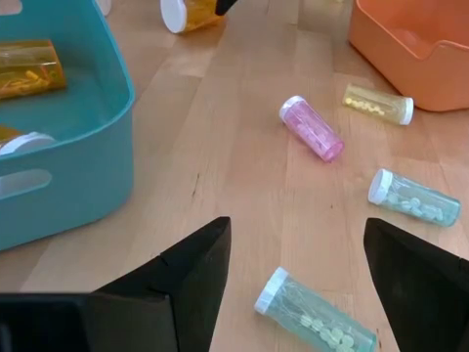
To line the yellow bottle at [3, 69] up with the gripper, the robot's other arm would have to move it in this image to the right.
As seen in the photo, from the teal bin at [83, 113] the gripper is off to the right.
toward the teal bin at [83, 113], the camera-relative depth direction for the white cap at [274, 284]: farther
